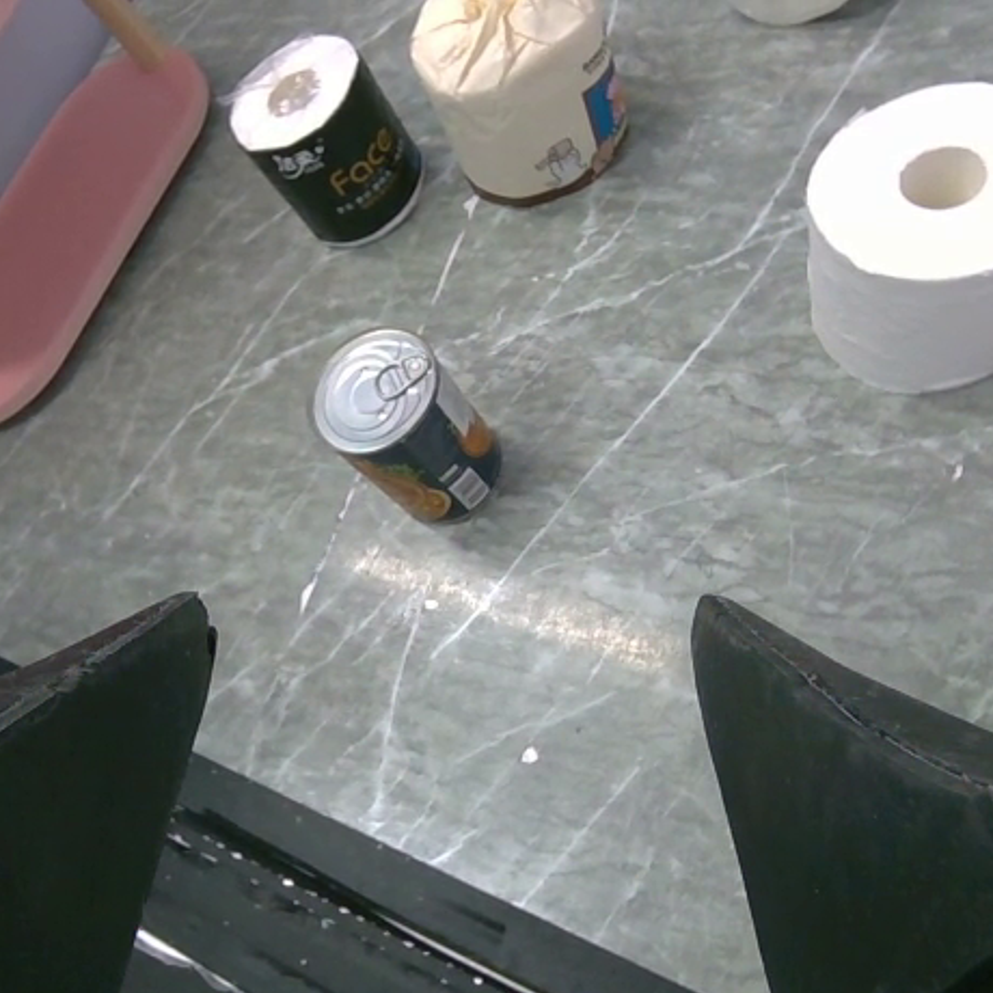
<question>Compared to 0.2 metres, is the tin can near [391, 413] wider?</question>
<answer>No</answer>
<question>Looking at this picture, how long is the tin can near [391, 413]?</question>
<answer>About 0.120 metres</answer>
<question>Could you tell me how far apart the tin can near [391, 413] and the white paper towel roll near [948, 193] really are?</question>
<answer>About 0.286 metres</answer>
